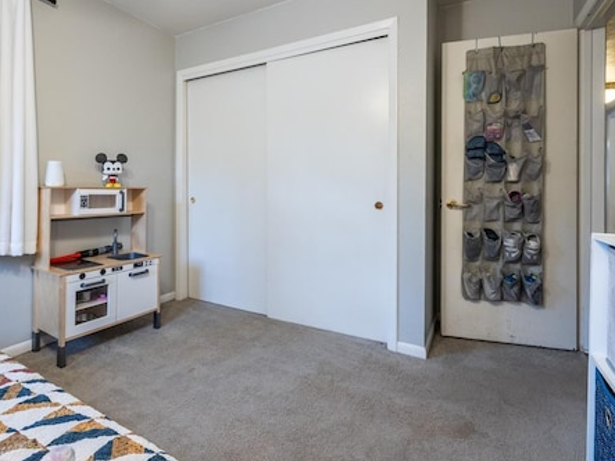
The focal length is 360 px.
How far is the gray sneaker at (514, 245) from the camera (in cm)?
240.0
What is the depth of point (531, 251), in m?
2.37
